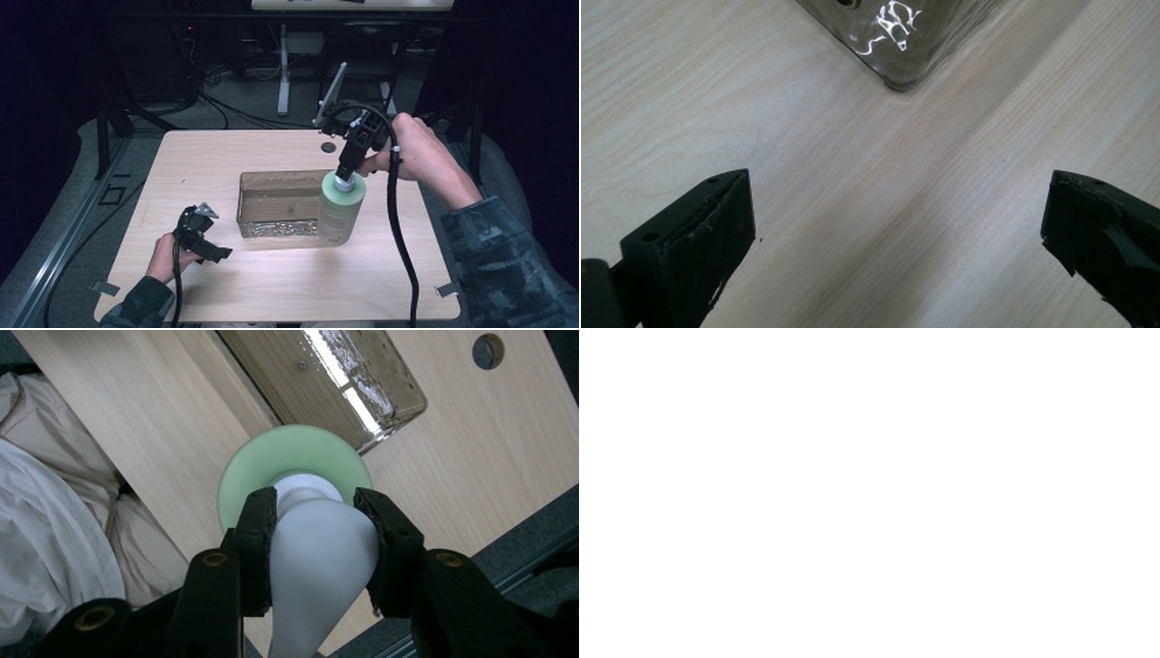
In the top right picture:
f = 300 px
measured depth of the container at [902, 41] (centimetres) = 11
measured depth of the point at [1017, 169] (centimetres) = 15
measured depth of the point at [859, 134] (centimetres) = 14
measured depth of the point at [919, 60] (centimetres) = 12
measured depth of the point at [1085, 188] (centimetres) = 7
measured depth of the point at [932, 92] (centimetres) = 15
